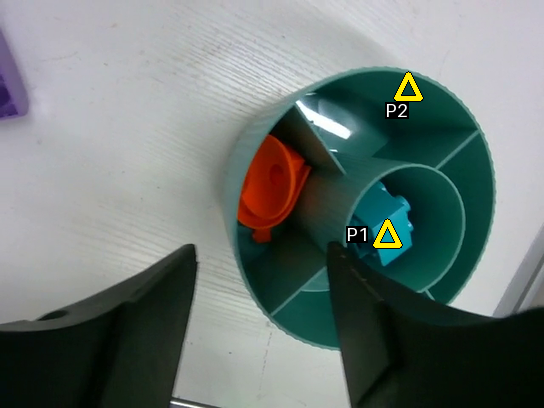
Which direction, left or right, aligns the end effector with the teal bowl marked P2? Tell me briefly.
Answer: Easy: right.
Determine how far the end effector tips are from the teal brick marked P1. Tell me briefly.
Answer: About 0.060 m straight-line.
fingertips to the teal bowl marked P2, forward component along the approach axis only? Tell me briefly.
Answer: 0.082 m more.
